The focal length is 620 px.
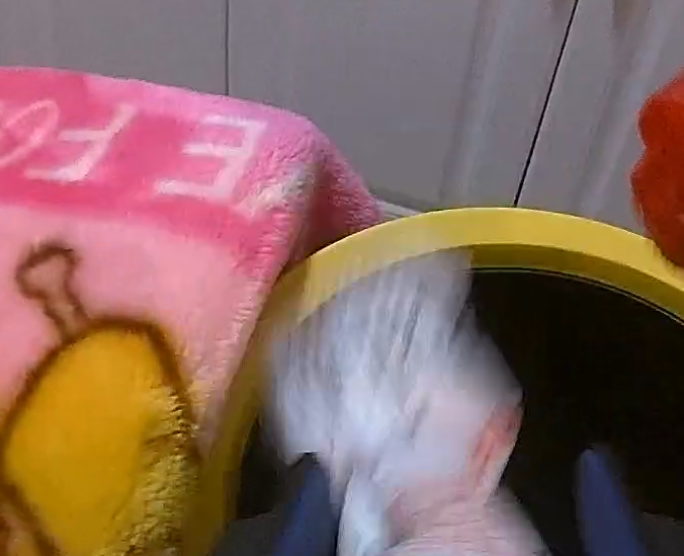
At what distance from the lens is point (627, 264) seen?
0.864ft

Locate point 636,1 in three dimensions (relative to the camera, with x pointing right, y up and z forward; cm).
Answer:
(27.7, 27.9, 52.0)

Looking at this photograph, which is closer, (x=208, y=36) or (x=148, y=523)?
(x=148, y=523)

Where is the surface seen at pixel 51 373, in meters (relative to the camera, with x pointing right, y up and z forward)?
(-0.075, -0.023, 0.146)

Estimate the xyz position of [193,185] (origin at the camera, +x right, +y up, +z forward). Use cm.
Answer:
(-5.0, 3.1, 20.3)

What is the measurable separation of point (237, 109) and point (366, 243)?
76 millimetres

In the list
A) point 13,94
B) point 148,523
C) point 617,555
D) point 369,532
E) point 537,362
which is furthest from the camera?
point 537,362

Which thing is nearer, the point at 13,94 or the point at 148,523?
the point at 148,523

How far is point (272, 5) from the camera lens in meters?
0.68

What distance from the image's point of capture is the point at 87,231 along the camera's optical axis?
18.3cm

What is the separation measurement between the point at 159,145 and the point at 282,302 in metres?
0.07

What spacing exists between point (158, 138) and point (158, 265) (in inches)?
2.72

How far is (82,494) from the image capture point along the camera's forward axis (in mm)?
126

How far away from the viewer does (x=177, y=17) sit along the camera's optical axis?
731 millimetres

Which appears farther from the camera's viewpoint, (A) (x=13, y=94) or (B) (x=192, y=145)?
(A) (x=13, y=94)

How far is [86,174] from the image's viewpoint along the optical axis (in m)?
0.20

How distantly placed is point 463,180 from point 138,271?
2.031ft

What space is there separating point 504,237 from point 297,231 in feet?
0.32

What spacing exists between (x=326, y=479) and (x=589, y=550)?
48mm

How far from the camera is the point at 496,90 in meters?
0.65

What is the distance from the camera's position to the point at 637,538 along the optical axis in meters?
0.08

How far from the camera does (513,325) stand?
28.9 cm

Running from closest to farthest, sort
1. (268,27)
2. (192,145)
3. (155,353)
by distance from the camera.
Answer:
(155,353) < (192,145) < (268,27)
